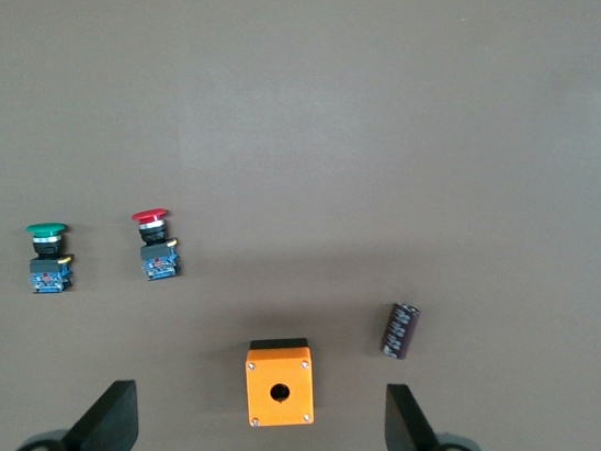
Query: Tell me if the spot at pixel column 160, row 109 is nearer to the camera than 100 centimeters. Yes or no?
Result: yes
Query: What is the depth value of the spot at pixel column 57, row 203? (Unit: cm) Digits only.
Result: 49.3
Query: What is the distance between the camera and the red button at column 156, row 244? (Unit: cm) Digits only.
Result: 47.9
